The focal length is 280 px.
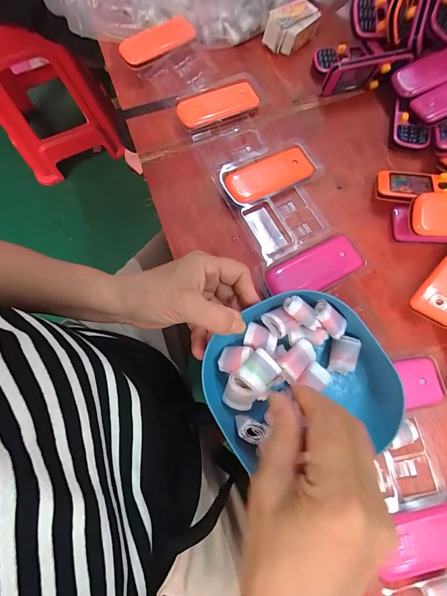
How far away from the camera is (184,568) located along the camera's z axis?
34.9cm

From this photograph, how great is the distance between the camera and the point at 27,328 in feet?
0.650

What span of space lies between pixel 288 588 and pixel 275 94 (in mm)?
475

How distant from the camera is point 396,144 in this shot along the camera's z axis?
1.101 ft

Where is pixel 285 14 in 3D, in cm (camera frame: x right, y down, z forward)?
(7.7, -35.2, 34.3)

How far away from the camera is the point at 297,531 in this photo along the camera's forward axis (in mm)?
127

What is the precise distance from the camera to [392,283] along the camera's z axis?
0.304m

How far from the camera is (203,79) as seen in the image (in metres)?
0.380

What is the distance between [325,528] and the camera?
0.399 ft

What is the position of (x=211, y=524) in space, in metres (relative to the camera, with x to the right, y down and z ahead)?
(-0.012, 0.229, 0.279)

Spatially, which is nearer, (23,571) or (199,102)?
(23,571)

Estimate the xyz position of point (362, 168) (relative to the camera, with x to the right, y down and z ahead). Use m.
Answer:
(0.170, -0.158, 0.338)

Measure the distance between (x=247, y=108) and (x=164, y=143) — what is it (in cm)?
11.5

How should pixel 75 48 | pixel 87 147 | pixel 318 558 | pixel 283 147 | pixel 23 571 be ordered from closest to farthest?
1. pixel 318 558
2. pixel 23 571
3. pixel 283 147
4. pixel 75 48
5. pixel 87 147

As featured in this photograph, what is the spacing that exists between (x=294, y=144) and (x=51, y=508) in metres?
0.396

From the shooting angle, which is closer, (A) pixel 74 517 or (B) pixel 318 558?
(B) pixel 318 558

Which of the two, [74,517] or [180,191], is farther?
[180,191]

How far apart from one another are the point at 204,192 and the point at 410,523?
0.386m

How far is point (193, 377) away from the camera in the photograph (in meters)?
0.515

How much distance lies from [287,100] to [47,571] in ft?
1.634

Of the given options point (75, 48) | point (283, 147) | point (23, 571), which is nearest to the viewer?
point (23, 571)

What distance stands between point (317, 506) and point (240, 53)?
50.5 cm

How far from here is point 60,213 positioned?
4.740 ft
